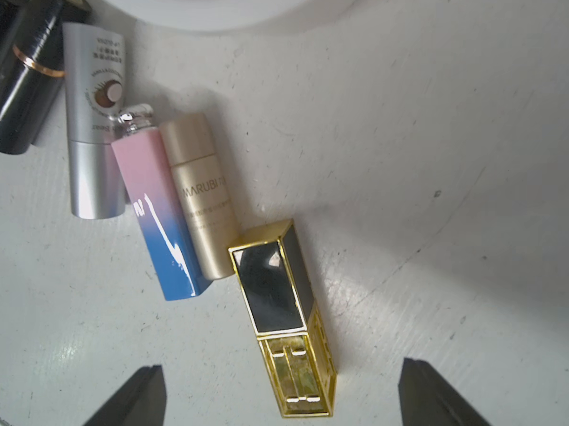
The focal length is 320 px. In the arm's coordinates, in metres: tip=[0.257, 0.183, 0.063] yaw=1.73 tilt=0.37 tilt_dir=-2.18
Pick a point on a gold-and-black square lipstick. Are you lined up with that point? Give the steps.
Gold-and-black square lipstick: pixel (280, 300)
Where the gripper would land: (286, 310)
Offset right in the image ≈ -0.002 m
Offset up in the image ≈ 0.003 m
Image right, in the arm's axes = (cos(yaw), sin(yaw)) = (cos(1.73), sin(1.73)) = (-0.159, 0.987)
Image up, in the arm's axes = (-sin(yaw), cos(yaw)) = (-0.987, -0.159)
Move = offset right * image right + offset up * image up = -0.002 * (-0.159, 0.987) + 0.003 * (-0.987, -0.159) = (-0.003, -0.002) m
Goal = tip + move = (0.257, 0.183) + (-0.003, -0.002) = (0.254, 0.181) m
Length of the move = sqrt((-0.003)^2 + (-0.002)^2) = 0.004 m
Lined up (within 0.02 m)? 0.004 < 0.02, so yes
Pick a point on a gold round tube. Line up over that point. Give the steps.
Gold round tube: pixel (206, 197)
Where the gripper would land: (286, 310)
Offset right in the image ≈ -0.035 m
Offset up in the image ≈ 0.040 m
Image right, in the arm's axes = (cos(yaw), sin(yaw)) = (cos(1.73), sin(1.73)) = (-0.159, 0.987)
Image up, in the arm's axes = (-sin(yaw), cos(yaw)) = (-0.987, -0.159)
Move = offset right * image right + offset up * image up = -0.035 * (-0.159, 0.987) + 0.040 * (-0.987, -0.159) = (-0.034, -0.041) m
Goal = tip + move = (0.257, 0.183) + (-0.034, -0.041) = (0.223, 0.142) m
Length of the move = sqrt((-0.034)^2 + (-0.041)^2) = 0.053 m
Lined up already (within 0.02 m)? 0.053 >= 0.02, so no
